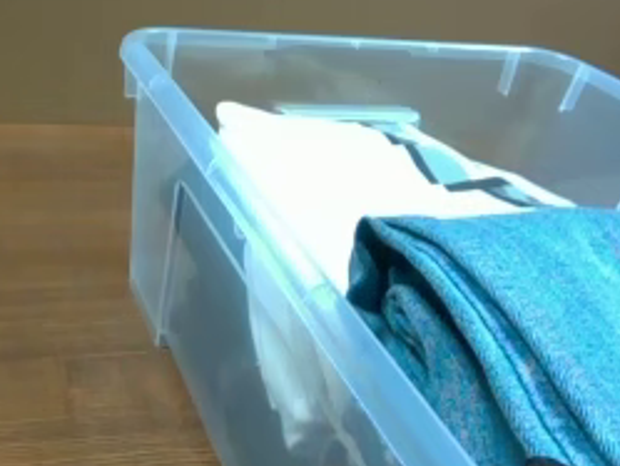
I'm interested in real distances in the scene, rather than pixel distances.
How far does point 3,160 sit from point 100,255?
0.129m

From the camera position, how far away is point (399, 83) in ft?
1.554

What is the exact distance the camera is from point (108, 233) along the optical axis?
1.558 feet

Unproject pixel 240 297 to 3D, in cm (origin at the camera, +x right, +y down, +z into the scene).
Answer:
(-2.6, 2.3, 29.4)

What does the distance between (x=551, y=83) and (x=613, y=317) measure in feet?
0.903

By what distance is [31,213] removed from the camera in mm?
474

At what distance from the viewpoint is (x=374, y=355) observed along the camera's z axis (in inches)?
8.18

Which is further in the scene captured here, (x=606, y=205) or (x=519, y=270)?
(x=606, y=205)

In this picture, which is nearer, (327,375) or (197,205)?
(327,375)

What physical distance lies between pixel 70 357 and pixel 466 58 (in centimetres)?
27.7

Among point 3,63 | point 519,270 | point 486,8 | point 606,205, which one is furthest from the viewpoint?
point 486,8

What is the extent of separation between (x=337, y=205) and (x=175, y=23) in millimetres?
313

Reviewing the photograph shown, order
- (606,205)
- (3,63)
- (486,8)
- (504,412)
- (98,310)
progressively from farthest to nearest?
(486,8) > (3,63) > (606,205) > (98,310) > (504,412)

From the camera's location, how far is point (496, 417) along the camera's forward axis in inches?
8.65

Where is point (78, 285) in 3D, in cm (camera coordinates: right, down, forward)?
(-12.4, 2.8, 42.2)

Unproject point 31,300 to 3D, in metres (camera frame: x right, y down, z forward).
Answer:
(-0.144, 0.035, 0.401)

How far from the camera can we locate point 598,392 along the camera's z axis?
0.221 m

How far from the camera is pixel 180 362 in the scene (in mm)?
380

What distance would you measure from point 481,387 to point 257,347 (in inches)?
3.47

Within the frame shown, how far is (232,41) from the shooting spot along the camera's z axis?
42.3 cm

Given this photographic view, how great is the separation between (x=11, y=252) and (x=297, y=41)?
19.5 cm

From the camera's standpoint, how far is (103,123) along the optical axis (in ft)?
2.010

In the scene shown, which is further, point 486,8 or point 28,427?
point 486,8
